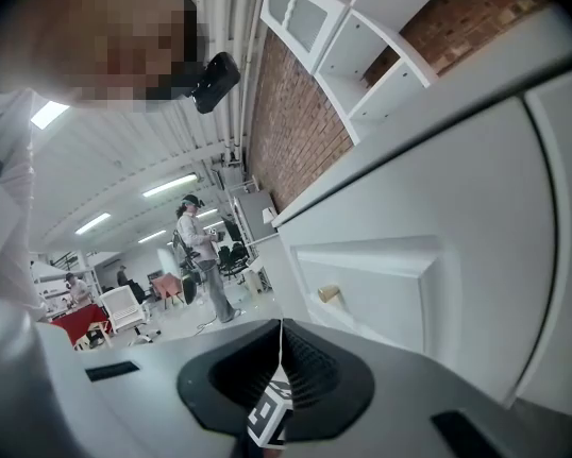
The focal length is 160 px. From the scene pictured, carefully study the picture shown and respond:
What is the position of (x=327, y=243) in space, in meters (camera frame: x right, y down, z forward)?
(0.052, 0.018, 0.195)

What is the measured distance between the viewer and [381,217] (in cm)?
10.0

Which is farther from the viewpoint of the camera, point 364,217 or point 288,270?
point 288,270

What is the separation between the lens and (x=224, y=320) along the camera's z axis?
161.9 cm

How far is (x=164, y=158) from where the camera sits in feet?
8.43

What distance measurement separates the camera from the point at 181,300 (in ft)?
11.70

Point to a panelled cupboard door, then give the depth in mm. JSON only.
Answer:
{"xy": [392, 290], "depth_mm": 109}

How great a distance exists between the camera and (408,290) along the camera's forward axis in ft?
0.31

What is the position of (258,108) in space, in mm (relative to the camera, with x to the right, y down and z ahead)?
(-348, -1572, 1844)

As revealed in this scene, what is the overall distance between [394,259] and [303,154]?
1433 millimetres

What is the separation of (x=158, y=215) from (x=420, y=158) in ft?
16.52

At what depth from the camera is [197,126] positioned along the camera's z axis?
2.29 meters

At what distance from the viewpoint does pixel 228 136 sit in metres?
2.37

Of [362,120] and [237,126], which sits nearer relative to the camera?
[362,120]

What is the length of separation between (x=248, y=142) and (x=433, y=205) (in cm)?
328.6

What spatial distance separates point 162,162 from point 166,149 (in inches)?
15.15

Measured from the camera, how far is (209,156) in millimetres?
2921
